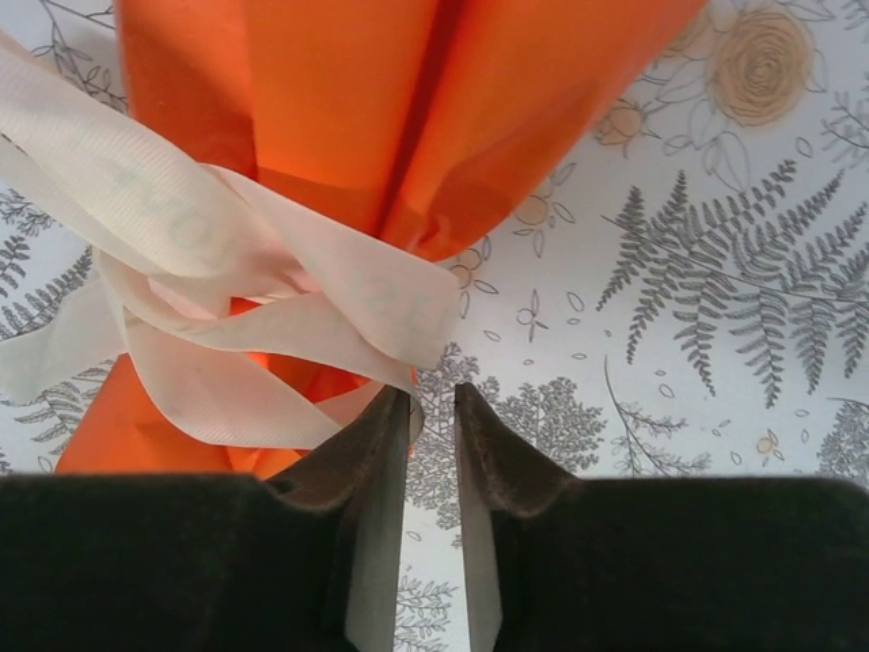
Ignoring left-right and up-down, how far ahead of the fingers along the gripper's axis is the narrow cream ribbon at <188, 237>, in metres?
roughly 0.014 m

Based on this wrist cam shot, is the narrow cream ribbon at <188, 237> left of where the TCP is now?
yep

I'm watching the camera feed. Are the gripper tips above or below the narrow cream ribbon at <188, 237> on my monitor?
below

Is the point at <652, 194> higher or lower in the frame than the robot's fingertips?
higher

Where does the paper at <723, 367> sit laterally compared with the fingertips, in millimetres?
right by 125 mm

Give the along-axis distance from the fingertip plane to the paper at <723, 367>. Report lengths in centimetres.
roughly 5.2 cm

